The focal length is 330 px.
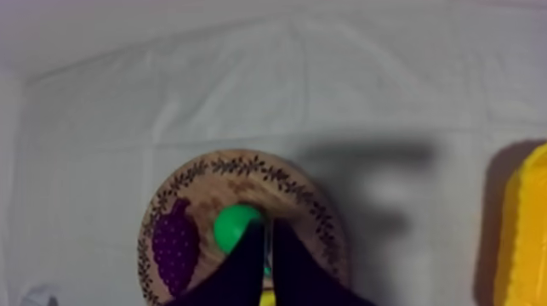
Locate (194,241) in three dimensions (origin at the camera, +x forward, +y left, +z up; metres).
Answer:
(0.416, 0.104, -0.117)

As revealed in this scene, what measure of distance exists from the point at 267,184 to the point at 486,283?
29.7cm

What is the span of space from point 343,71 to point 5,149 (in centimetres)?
79.9

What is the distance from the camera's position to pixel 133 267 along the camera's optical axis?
0.46 m

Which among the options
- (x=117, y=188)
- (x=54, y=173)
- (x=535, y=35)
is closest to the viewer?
(x=535, y=35)

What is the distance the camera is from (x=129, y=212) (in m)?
0.48

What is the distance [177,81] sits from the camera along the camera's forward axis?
0.50 meters

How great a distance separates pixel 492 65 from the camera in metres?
0.35

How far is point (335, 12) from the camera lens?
17.26 inches

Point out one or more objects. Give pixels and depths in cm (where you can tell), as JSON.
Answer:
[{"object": "basket", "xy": [530, 235], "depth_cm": 29.6}, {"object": "grapes", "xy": [174, 245], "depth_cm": 39.3}, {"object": "board", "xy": [241, 162], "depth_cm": 42.4}, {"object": "pear", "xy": [235, 228]}]

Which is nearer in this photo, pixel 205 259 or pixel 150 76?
pixel 205 259

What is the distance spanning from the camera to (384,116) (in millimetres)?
387

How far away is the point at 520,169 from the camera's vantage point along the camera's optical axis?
244 mm

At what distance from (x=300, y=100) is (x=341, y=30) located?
4.64 inches

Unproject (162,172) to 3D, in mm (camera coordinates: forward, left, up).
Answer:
(474, 166, -30)

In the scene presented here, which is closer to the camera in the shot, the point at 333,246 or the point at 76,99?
the point at 333,246

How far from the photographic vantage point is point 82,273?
493 millimetres

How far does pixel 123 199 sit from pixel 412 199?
423 millimetres
